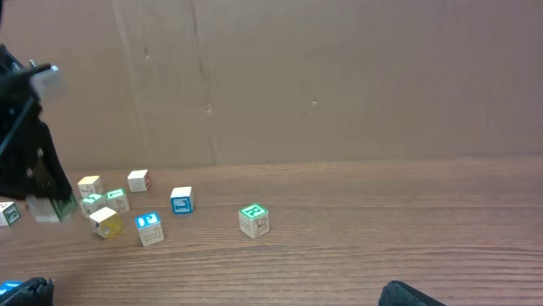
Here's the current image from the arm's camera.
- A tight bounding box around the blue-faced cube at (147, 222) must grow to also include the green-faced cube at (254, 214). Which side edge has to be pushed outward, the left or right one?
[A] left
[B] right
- B
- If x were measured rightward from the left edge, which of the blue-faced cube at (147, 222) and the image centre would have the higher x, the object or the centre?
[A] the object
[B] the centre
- B
